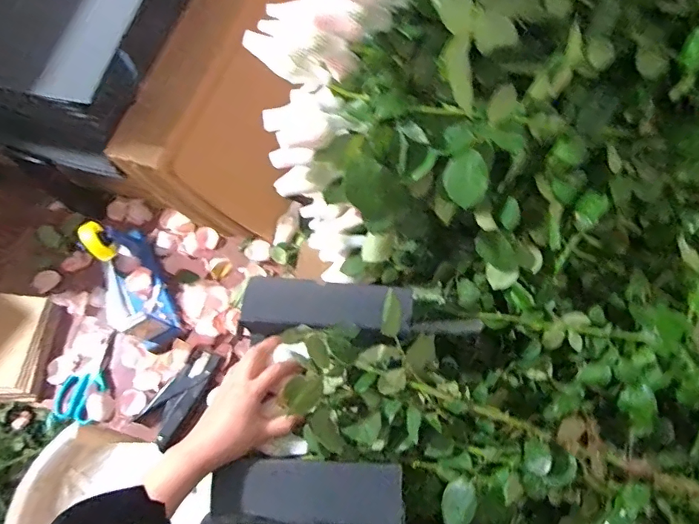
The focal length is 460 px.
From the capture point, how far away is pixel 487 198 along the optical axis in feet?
1.791

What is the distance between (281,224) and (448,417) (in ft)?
1.386

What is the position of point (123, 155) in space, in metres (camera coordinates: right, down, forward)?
(-0.302, -0.144, 0.660)

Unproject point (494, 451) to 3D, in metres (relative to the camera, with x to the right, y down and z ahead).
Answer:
(0.172, 0.225, 0.528)

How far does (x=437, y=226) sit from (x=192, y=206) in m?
0.397

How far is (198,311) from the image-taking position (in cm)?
77.7

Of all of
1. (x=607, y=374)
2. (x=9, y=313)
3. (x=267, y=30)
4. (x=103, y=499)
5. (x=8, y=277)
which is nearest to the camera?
(x=103, y=499)

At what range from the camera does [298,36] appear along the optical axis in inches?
17.52

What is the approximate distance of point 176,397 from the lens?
2.360 feet

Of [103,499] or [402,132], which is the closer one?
[103,499]

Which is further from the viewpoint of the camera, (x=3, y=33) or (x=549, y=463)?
(x=3, y=33)

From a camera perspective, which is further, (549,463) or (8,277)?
(8,277)

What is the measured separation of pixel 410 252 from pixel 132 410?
0.491 metres

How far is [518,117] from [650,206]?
0.709 ft

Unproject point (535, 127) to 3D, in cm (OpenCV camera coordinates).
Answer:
(20.0, -14.4, 47.5)

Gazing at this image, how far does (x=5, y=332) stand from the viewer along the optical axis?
2.506 feet

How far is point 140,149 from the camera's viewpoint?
670mm

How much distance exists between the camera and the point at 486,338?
65.4cm

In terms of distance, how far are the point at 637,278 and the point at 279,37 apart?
0.489 m

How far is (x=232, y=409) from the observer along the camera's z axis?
537mm

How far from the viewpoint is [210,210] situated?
77.1cm

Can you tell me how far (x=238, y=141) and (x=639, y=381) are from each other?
2.221ft

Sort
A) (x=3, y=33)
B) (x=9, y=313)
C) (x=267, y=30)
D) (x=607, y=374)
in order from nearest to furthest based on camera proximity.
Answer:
(x=267, y=30) → (x=607, y=374) → (x=3, y=33) → (x=9, y=313)
